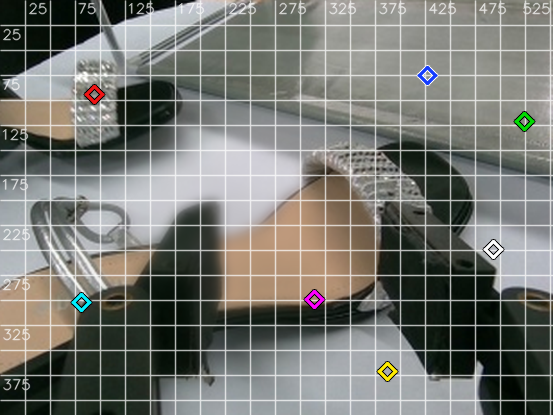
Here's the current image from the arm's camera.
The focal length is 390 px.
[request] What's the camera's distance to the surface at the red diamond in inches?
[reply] 10.9 inches
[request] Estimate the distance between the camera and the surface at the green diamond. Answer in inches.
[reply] 10.4 inches
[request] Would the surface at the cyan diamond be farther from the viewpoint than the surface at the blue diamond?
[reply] no
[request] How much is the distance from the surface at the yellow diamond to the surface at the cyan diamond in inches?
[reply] 4.9 inches
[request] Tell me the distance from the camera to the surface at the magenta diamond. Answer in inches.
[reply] 6.8 inches
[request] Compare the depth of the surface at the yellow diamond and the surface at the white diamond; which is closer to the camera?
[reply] the surface at the yellow diamond
